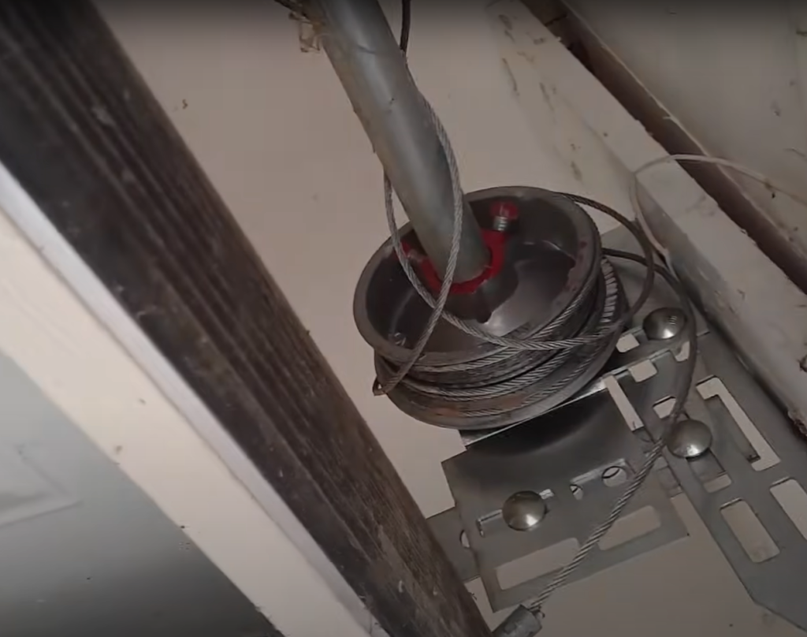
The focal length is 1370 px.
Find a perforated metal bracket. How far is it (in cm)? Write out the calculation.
Position in the image: (567, 491)
Opposite edges: (444, 546), (642, 457)
Apparent span = sqrt((642 - 444)**2 + (546 - 457)**2) = 217 px
Real span ~ 10.5 cm
Distance = focal length * real span / apparent span = 1370 * 10.5 / 217 = 66.3 cm
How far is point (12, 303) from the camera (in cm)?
43.6
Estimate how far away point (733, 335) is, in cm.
68.0
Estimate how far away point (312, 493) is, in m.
0.544
